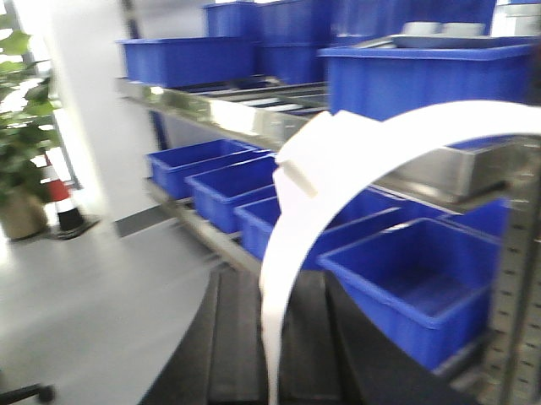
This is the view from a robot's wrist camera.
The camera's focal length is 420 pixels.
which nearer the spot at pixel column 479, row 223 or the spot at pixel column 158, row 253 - The spot at pixel column 479, row 223
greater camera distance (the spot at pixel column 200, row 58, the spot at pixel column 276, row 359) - The spot at pixel column 200, row 58
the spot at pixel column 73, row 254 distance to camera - 2.48 m
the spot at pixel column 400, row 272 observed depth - 1.41 m
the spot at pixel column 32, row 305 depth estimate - 2.07 m
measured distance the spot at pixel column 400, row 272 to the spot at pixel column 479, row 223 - 0.28 m
